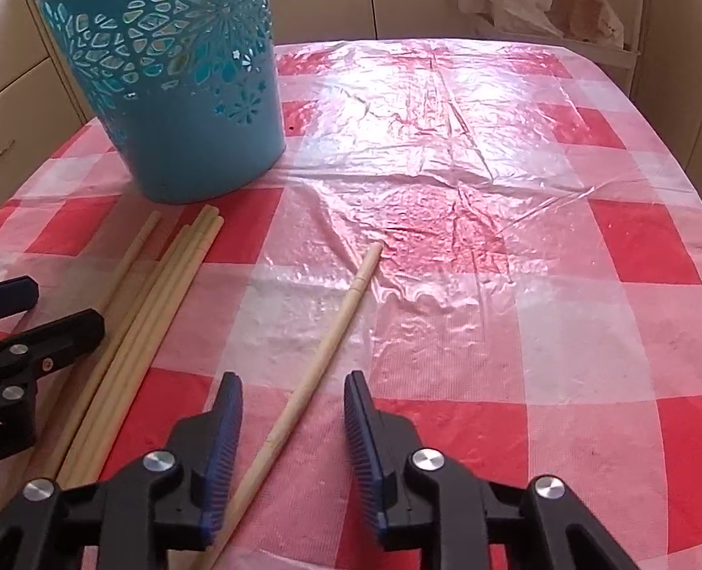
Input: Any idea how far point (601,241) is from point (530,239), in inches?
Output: 1.5 in
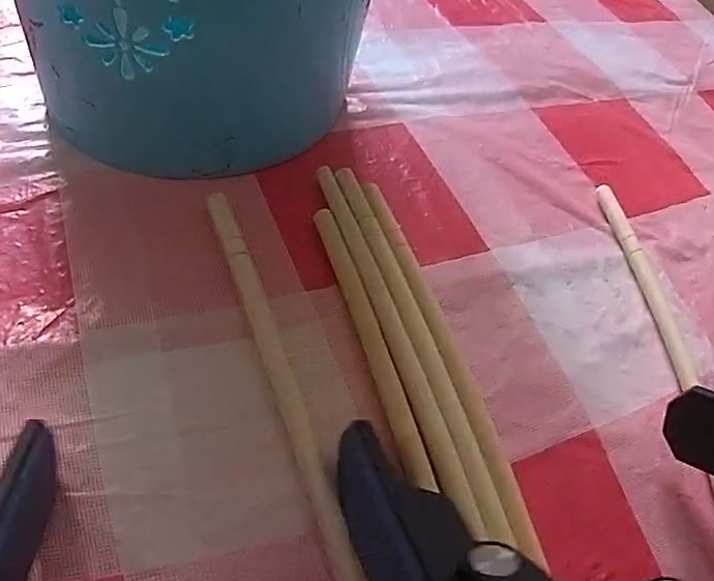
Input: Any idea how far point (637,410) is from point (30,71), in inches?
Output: 8.6 in
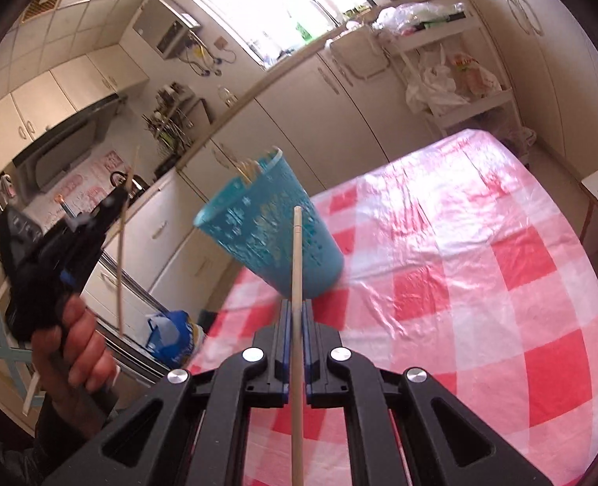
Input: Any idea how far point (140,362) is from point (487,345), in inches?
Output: 31.0 in
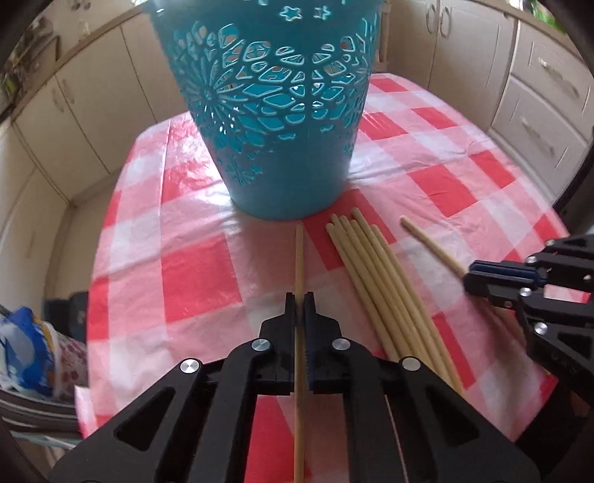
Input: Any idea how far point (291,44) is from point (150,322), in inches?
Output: 6.8 in
